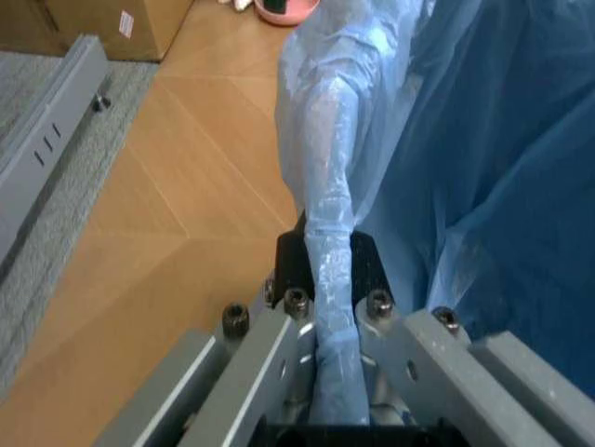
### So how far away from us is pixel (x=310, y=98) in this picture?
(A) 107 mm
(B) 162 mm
A

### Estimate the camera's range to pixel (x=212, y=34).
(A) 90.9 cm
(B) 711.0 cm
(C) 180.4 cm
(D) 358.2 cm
A

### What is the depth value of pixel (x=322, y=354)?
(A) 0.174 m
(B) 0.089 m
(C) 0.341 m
B

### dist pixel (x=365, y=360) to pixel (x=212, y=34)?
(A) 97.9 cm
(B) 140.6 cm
A

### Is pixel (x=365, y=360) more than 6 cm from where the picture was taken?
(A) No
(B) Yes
B

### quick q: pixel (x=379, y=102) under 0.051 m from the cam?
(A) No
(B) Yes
A

